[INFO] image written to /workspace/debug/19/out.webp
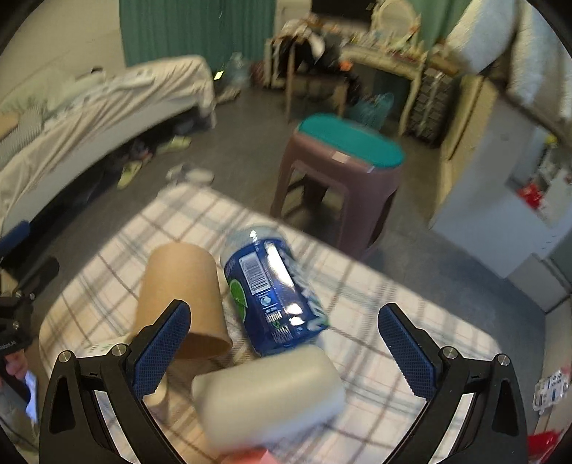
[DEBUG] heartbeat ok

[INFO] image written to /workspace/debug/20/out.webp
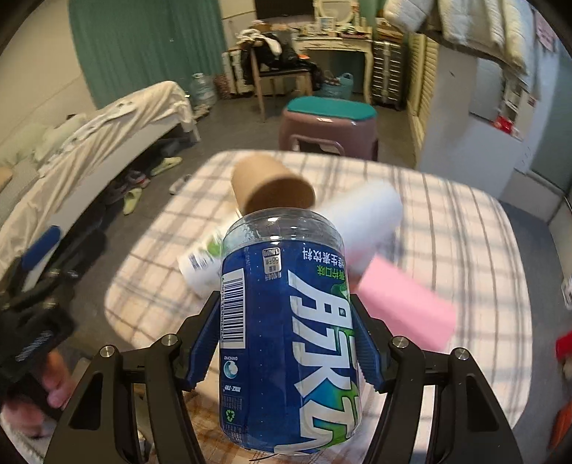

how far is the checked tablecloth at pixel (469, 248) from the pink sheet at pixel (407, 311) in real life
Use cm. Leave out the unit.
17.6
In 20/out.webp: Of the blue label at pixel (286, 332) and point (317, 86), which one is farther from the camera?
point (317, 86)
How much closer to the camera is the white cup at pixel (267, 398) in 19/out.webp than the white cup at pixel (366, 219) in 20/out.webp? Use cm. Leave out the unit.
8.9
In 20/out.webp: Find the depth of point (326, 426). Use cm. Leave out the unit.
5.9
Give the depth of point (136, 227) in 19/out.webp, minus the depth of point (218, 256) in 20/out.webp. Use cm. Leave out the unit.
8.1
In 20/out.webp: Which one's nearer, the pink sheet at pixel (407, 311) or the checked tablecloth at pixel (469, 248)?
pink sheet
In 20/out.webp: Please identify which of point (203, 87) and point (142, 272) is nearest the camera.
point (142, 272)
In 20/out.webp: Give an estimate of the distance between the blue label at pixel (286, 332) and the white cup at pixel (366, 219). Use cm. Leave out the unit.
15.6
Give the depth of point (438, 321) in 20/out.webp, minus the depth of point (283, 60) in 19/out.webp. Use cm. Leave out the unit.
-114.5
